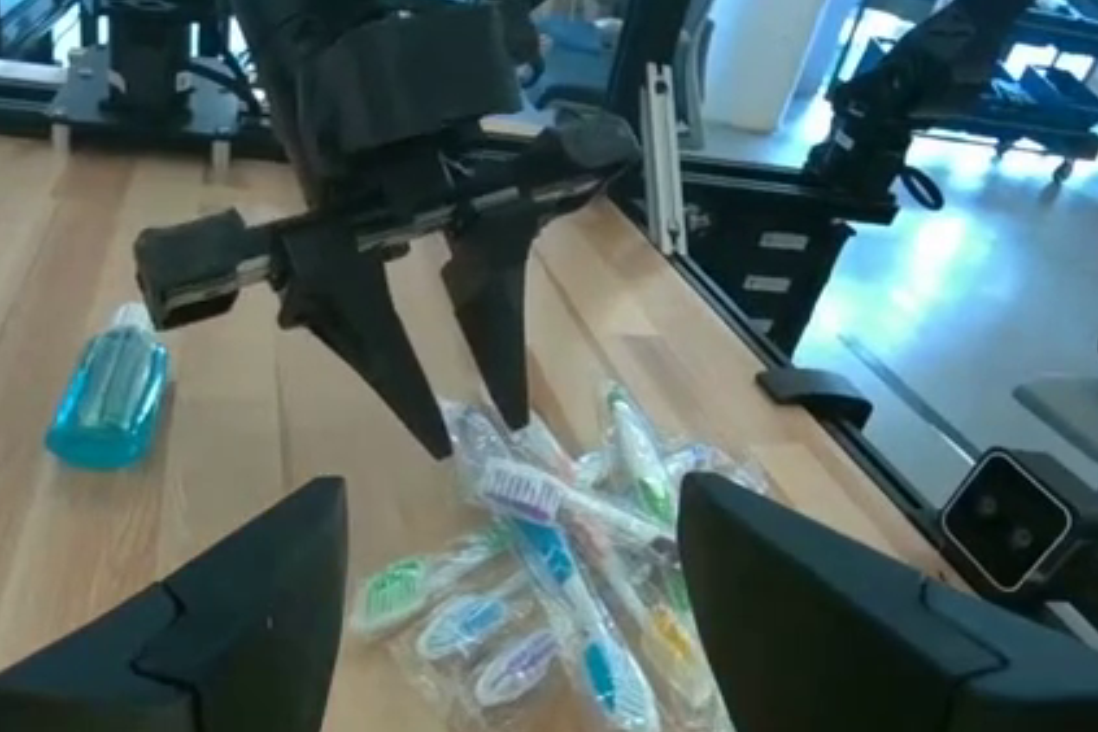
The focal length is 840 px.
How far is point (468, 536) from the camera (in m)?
0.316
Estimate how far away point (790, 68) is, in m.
3.888
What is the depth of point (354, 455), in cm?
34.5
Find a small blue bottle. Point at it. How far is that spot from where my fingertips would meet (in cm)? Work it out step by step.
Where the fingertips would meet: at (524, 507), depth ≈ 11.0 cm
Small blue bottle: at (110, 393), depth ≈ 32.3 cm
Forward = object depth − fingertip depth = 32.3 − 11.0 = 21.3 cm
Right of the fingertips ≈ -14.0 cm
Down from the fingertips ≈ -0.6 cm
Straight-line distance = √(forward² + right² + down²) = √(21.3² + (-14.0)² + (-0.6)²) = 25.5 cm
